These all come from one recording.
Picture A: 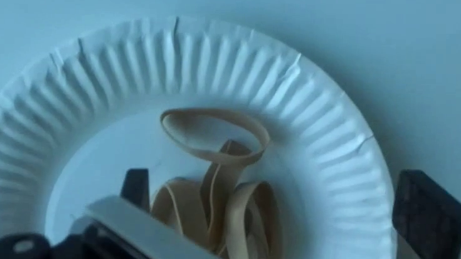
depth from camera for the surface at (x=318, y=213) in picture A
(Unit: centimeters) Roughly 24.9 centimeters
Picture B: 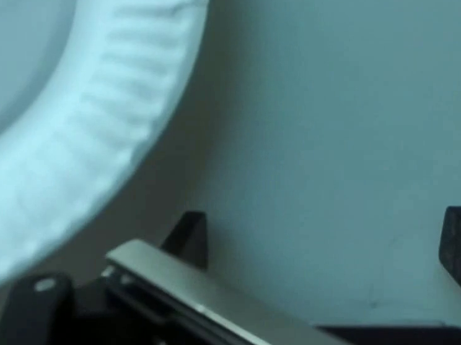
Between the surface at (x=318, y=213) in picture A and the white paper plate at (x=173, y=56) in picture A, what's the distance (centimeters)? Roughly 11.3 centimeters
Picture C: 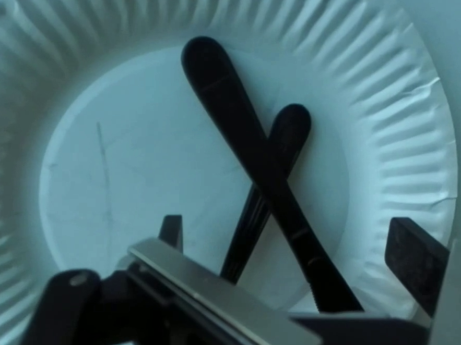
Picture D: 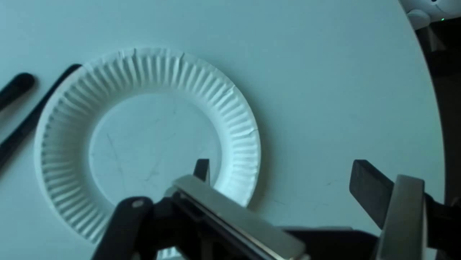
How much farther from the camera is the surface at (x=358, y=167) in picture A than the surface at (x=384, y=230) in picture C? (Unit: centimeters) 5.3 centimeters
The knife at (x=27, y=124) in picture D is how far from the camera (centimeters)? Roughly 26.4 centimeters
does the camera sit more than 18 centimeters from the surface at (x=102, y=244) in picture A No
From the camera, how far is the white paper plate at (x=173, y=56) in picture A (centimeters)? Roughly 21.6 centimeters
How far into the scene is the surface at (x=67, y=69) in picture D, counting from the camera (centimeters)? Roughly 26.2 centimeters
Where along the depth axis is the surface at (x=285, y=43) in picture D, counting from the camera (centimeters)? Roughly 29.0 centimeters
